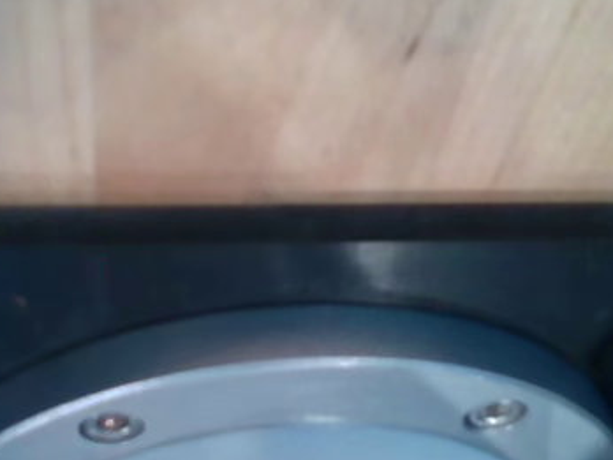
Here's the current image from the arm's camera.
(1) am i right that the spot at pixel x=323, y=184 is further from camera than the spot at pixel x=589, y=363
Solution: no
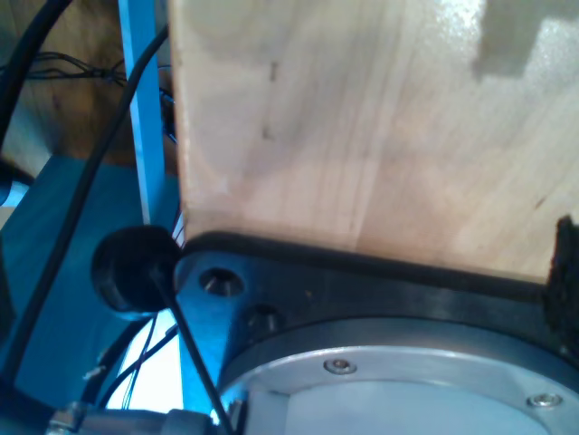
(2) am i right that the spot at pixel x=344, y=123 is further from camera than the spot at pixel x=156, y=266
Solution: no
